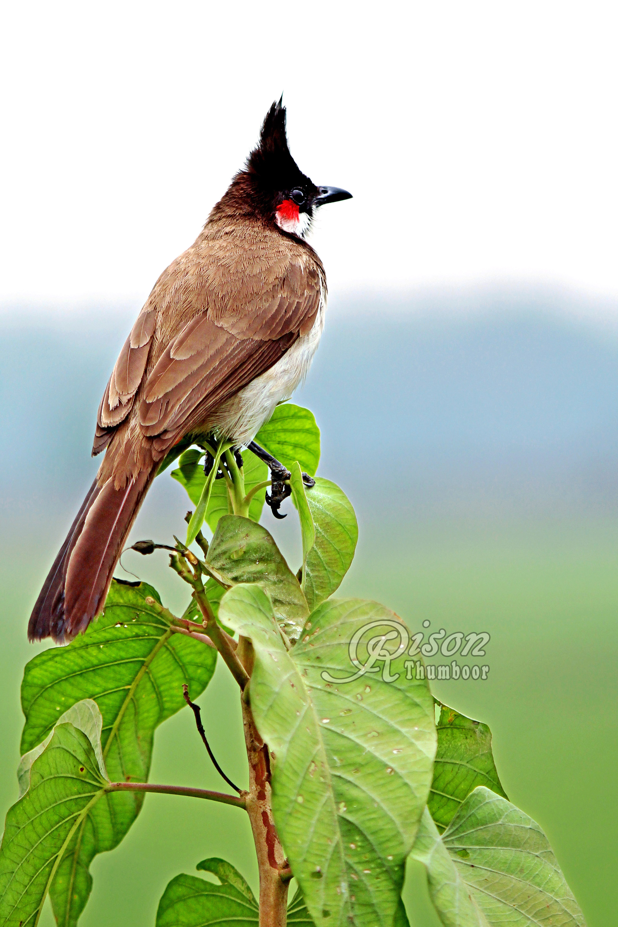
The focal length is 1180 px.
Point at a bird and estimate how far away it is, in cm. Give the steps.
Pixel: (198, 363)
Edges: (43, 638), (283, 107)
Size in the image = sqrt((283 - 43)^2 + (638 - 107)^2) = 583 px
Real size: about 19.0 cm
Depth = focal length * real size / size in the image = 1180 * 19.0 / 583 = 38.5 cm
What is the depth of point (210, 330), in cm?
37.5
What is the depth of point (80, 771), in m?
0.270
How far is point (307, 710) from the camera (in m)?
0.239
